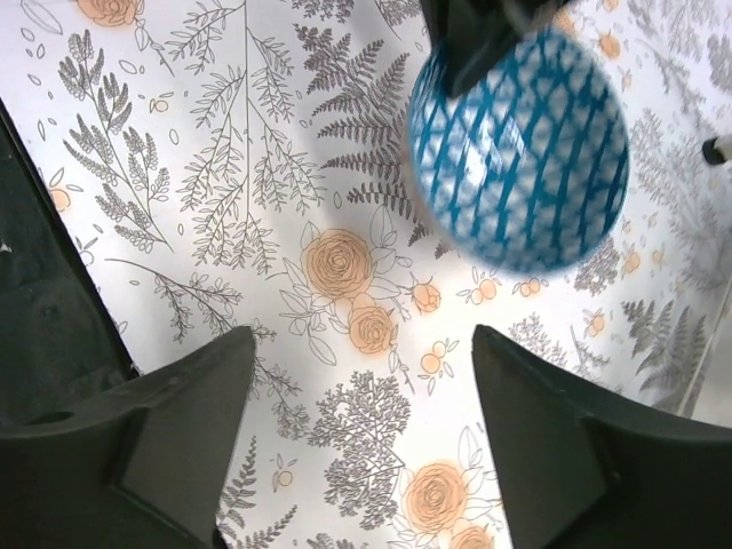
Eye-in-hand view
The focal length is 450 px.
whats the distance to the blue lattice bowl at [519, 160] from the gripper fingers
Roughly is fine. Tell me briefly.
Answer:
Close to 15 cm.
